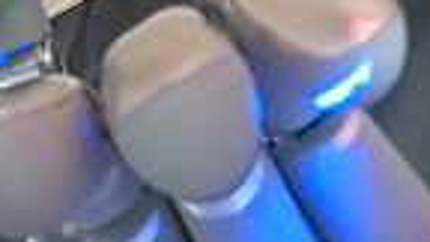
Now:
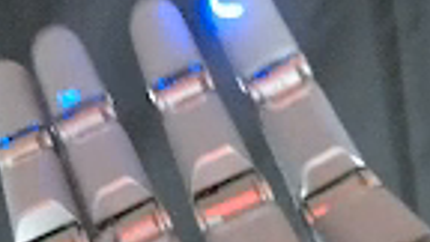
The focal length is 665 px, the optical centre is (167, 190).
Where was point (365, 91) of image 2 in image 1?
out of view
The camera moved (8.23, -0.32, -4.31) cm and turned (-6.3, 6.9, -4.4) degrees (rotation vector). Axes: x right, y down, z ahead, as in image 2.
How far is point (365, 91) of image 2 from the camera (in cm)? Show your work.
Same point in image 1: out of view, so can't triangulate
Depth by eye ~ 49.8 cm
